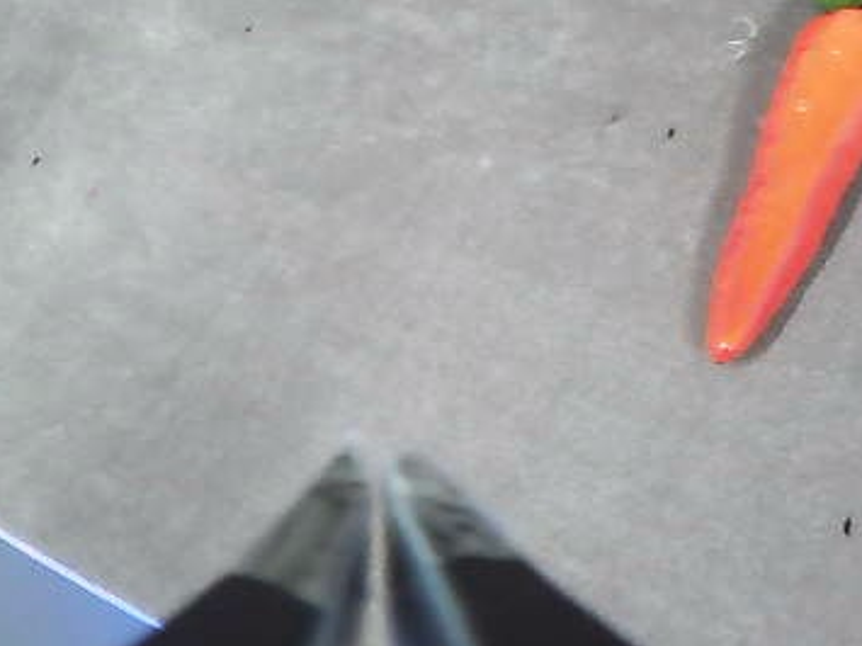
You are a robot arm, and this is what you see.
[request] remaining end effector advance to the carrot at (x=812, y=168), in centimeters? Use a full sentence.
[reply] For the fingertips to be even with the carrot at (x=812, y=168), the arm must advance 25.2 cm.
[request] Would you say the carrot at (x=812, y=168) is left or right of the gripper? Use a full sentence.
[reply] To bring the tool in line with the carrot at (x=812, y=168), nudge it right.
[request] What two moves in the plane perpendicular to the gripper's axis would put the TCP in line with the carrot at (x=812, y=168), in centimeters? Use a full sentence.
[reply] It's 15.1 cm to the right and 3.6 cm down in the gripper's frame.
